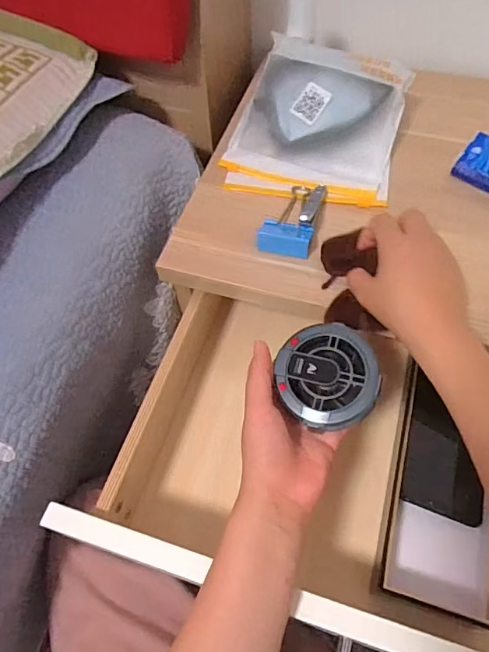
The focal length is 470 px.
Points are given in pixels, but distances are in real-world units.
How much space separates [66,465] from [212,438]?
5.77 inches

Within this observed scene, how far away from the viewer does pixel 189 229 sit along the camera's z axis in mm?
488

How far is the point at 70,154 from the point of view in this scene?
1.630ft

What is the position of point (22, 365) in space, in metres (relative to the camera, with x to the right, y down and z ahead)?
(-0.189, 0.033, 0.403)

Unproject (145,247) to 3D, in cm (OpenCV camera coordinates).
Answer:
(-10.4, -8.2, 50.0)

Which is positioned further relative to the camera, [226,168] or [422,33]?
[422,33]

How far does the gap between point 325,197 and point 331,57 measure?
152mm

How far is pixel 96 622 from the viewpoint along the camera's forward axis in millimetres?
411

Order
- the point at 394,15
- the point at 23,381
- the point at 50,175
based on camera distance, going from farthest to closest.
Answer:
1. the point at 394,15
2. the point at 50,175
3. the point at 23,381

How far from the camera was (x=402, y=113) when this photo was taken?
0.51m

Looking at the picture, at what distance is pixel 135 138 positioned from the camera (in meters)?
0.51

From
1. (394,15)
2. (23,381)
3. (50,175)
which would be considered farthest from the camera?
(394,15)

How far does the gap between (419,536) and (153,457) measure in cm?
36.9

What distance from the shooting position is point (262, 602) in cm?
30.6

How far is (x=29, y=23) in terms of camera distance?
49.7 centimetres

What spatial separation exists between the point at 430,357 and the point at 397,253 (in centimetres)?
9.1

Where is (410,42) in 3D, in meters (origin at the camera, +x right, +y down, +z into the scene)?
(0.222, -0.379, 0.635)

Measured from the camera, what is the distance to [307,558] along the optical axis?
1.414 feet

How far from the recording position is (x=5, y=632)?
1.328 ft

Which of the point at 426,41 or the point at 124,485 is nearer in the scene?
the point at 124,485

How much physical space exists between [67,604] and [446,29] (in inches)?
30.62

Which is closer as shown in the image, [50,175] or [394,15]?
[50,175]

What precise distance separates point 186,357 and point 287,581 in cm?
24.5
